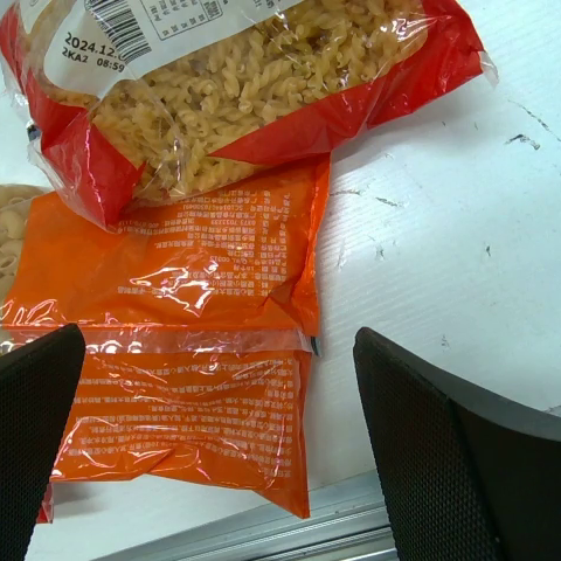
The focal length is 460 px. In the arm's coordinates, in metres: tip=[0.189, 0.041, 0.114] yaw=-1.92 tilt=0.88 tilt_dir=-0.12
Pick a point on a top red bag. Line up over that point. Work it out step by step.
Top red bag: pixel (161, 99)
Spot straight below the gripper: (261, 317)
Gap right in the picture ≈ -0.043 m
Gap up in the picture ≈ 0.098 m
Picture right, in the arm's axes = (cos(yaw), sin(yaw)) = (cos(-1.92), sin(-1.92)) = (-0.342, -0.940)
Picture up, in the arm's axes = (-sin(yaw), cos(yaw)) = (0.940, -0.342)
Move = gap right × picture right + gap up × picture up = -0.043 × (-0.342, -0.940) + 0.098 × (0.940, -0.342) = (0.107, 0.007) m
New position = tip + move = (0.189, 0.041) + (0.107, 0.007) = (0.296, 0.048) m
Length of the move = √(0.107² + 0.007²) = 0.107 m
Lined up before the move (within 0.02 m)? 0.107 ≥ 0.02, so no
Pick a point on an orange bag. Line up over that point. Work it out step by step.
Orange bag: pixel (193, 303)
Spot straight below the gripper: (261, 317)
Gap right in the picture ≈ -0.031 m
Gap up in the picture ≈ 0.007 m
Picture right, in the arm's axes = (cos(yaw), sin(yaw)) = (cos(-1.92), sin(-1.92)) = (-0.342, -0.940)
Picture up, in the arm's axes = (-sin(yaw), cos(yaw)) = (0.940, -0.342)
Move = gap right × picture right + gap up × picture up = -0.031 × (-0.342, -0.940) + 0.007 × (0.940, -0.342) = (0.017, 0.027) m
New position = tip + move = (0.189, 0.041) + (0.017, 0.027) = (0.206, 0.068) m
Length of the move = √(0.017² + 0.027²) = 0.032 m
Lined up before the move (within 0.02 m)? 0.032 ≥ 0.02, so no
